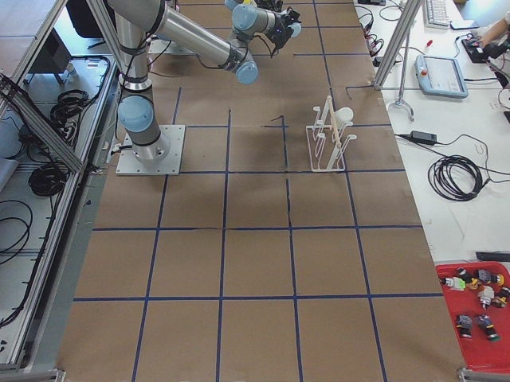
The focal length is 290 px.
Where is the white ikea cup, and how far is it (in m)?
(343, 116), 1.126 m
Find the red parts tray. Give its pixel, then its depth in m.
(479, 352), 0.919 m
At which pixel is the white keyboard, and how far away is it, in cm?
(435, 16), 176.2 cm
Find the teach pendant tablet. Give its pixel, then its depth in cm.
(441, 76), 152.1 cm
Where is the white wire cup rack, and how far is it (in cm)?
(324, 157), 119.7 cm
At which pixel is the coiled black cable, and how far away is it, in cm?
(457, 177), 124.4 cm
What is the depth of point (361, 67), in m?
1.487
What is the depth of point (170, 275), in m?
0.982
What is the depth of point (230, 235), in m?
1.051
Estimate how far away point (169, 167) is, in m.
1.180
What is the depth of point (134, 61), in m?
0.988
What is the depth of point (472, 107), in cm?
144.4
